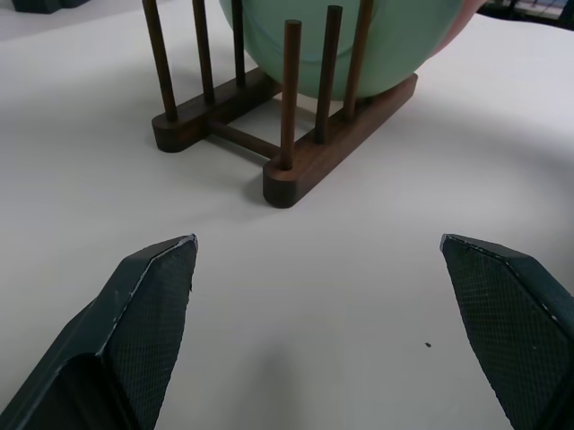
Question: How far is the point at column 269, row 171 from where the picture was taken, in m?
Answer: It's 0.206m away.

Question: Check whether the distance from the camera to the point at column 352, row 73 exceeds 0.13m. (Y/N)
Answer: Y

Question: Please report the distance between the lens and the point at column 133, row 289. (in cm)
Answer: Looks like 6.7cm.

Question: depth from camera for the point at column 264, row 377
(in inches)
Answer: 5.2in or so.

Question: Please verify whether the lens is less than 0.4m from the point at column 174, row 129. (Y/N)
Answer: Y

